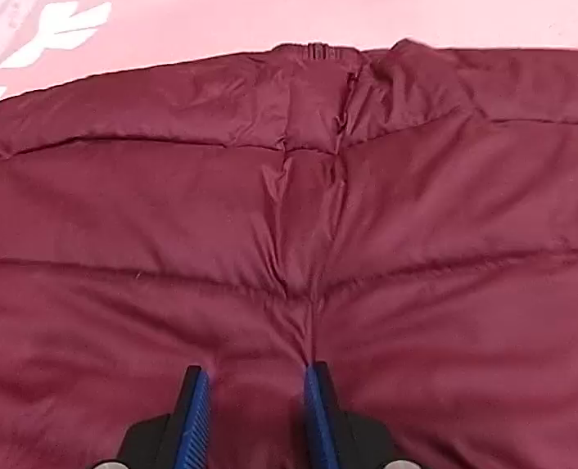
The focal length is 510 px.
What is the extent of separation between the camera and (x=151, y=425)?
0.093 meters

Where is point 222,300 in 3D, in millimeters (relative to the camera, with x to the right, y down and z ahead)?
(-20, 20, 150)

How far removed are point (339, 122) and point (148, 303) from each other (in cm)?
9.8

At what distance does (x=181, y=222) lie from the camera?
165mm

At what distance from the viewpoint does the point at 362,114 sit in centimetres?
18.7

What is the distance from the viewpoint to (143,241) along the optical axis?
0.535 ft

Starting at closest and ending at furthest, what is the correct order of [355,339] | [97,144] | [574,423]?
1. [574,423]
2. [355,339]
3. [97,144]

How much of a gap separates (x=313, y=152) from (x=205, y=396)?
0.100m

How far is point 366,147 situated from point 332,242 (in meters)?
0.043

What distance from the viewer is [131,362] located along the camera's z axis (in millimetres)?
139

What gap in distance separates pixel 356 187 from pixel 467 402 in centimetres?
7.7

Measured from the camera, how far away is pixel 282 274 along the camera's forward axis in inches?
5.88

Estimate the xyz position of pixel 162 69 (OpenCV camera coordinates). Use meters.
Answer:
(-0.060, -0.080, 0.229)

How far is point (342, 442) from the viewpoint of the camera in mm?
87

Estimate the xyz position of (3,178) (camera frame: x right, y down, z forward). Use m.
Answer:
(-0.128, -0.026, 0.200)

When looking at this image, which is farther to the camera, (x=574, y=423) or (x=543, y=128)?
(x=543, y=128)

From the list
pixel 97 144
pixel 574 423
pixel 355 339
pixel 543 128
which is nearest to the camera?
pixel 574 423

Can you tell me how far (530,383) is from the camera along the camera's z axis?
0.118 m

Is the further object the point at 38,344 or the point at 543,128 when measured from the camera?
the point at 543,128

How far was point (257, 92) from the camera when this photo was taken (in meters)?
0.205

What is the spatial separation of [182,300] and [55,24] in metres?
0.428

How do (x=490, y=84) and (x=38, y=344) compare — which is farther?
(x=490, y=84)
